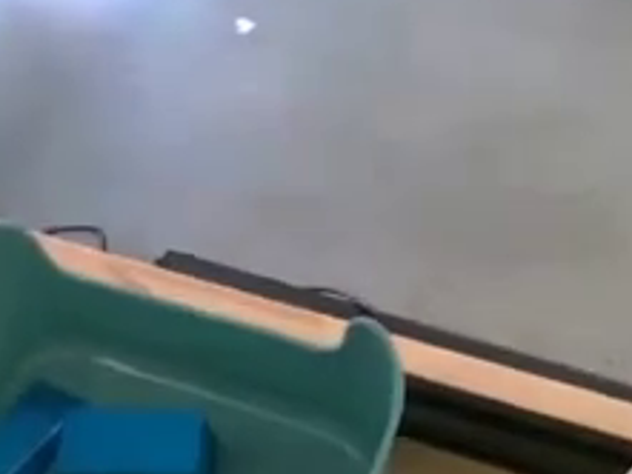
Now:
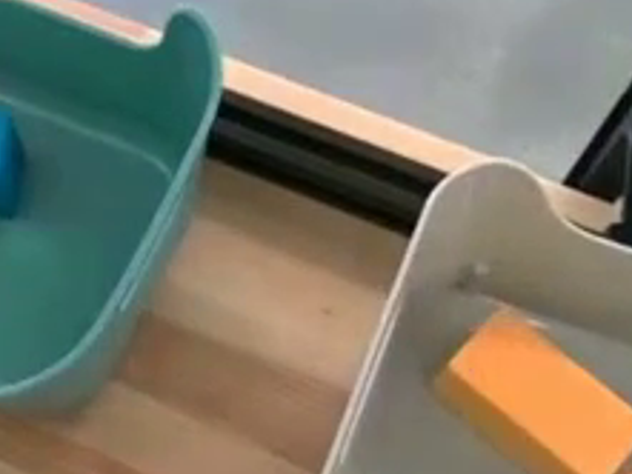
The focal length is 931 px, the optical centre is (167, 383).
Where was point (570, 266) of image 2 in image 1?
out of view
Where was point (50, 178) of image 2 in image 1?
[243, 461]
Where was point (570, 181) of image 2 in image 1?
out of view
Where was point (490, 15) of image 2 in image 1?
out of view
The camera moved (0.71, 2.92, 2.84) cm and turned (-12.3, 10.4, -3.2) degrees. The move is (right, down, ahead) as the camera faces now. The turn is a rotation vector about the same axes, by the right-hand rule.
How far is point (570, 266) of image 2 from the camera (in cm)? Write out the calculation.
Match in image 1: out of view, so can't triangulate
Depth by eye ≈ 30.2 cm
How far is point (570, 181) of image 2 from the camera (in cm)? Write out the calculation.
Match in image 1: out of view, so can't triangulate
Depth by eye ≈ 41.9 cm
